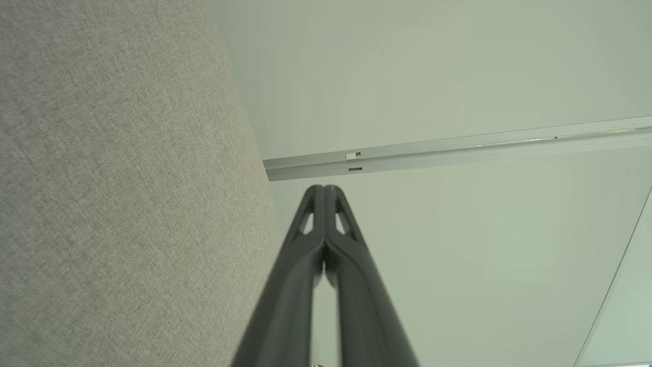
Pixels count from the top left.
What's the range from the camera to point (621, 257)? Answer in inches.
36.3 inches
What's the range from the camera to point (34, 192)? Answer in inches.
5.0 inches
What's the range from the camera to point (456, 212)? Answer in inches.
33.6 inches
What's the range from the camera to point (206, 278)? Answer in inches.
10.1 inches
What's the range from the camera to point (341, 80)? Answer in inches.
26.2 inches
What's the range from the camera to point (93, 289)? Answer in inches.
6.0 inches
